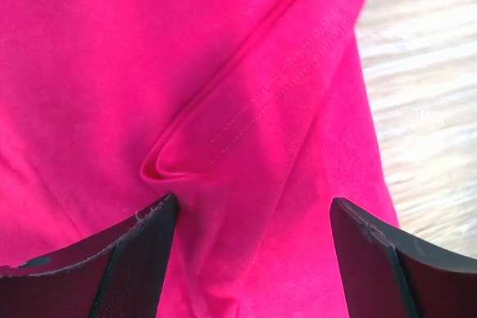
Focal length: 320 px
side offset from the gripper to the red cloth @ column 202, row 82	left by 23 millimeters
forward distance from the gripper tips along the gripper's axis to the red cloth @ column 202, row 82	39 millimeters
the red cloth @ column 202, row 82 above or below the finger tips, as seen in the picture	above
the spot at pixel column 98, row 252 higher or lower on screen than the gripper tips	lower
